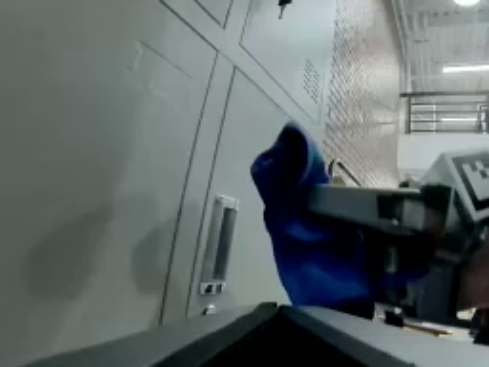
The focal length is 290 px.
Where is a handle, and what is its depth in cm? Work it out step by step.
Position in the image: (214, 264)
Opposite edges: (210, 293), (227, 196)
Span in the image = √((227 - 210)² + (293 - 196)²) = 98 px
True span ≈ 10.8 cm
Distance = focal length × true span / span in the image = 290 × 10.8 / 98 = 32.0 cm
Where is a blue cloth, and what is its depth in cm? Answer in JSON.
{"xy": [321, 255], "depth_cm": 22.5}
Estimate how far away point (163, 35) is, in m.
0.235
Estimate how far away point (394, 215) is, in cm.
22.3
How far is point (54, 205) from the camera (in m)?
0.164
